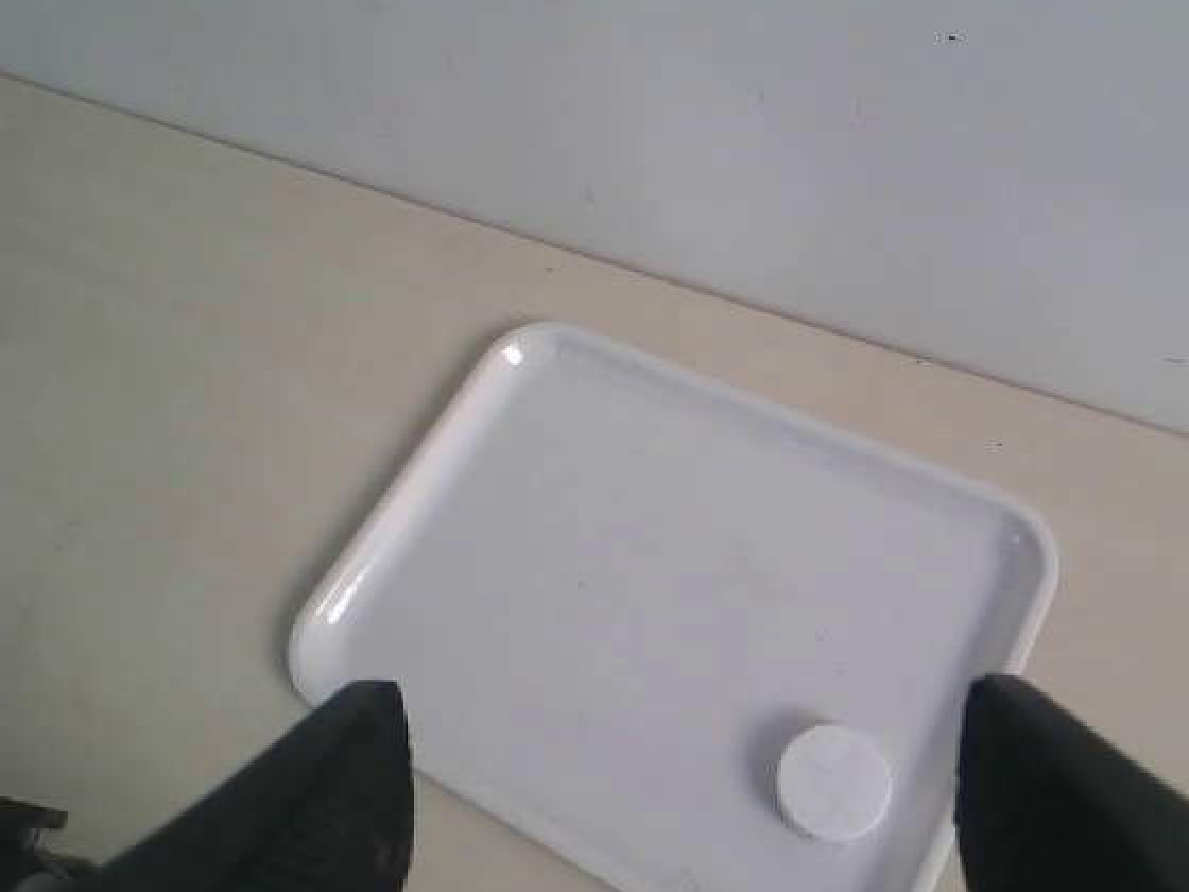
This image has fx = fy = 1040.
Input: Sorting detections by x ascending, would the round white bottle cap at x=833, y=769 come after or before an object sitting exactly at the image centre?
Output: after
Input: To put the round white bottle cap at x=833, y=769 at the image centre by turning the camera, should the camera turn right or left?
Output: right
